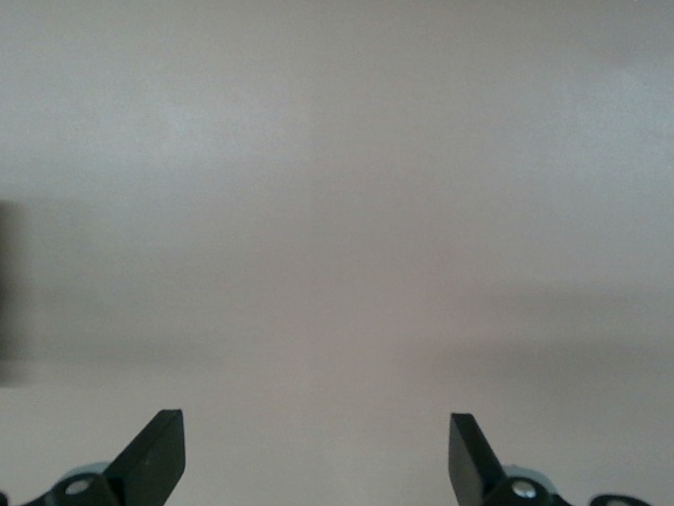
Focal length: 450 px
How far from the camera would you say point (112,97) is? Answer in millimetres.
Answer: 549 millimetres
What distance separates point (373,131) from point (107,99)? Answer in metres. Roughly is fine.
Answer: 0.32 metres
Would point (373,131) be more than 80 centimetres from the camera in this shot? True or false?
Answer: false
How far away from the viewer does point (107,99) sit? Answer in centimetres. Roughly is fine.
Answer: 55 centimetres
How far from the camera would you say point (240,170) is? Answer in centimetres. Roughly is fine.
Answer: 55 centimetres
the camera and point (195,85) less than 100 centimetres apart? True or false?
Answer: true
